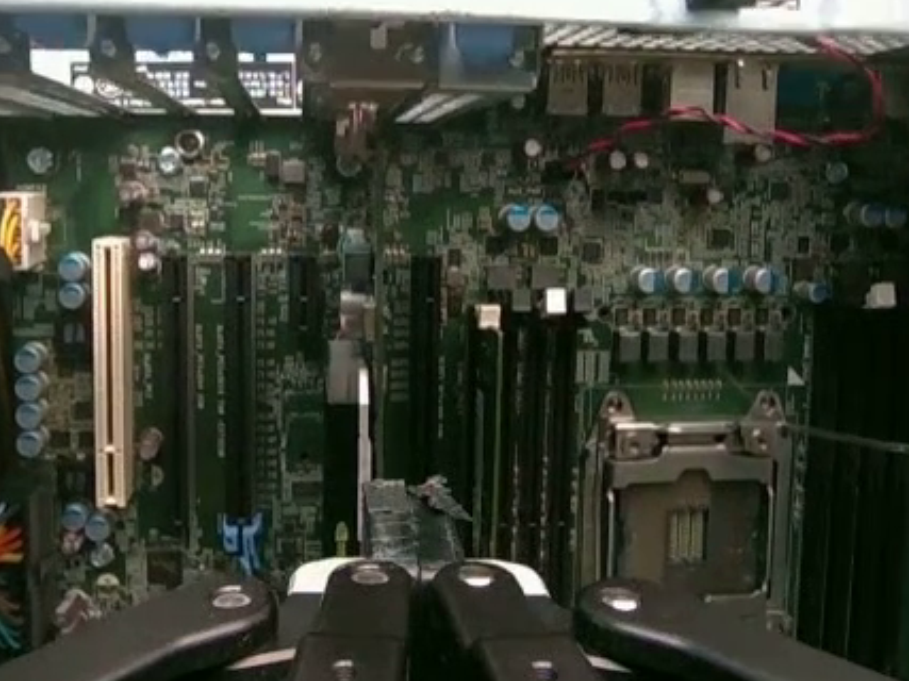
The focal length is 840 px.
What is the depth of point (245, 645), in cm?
9.4
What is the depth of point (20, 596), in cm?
25.6
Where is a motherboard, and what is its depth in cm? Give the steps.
Pixel: (533, 305)
Opposite edges: (15, 342), (810, 342)
Apparent size = 810 - 15 = 795 px
Actual size: about 27.3 cm
Depth = focal length * actual size / apparent size = 840 * 27.3 / 795 = 28.8 cm
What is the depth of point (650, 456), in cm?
29.0
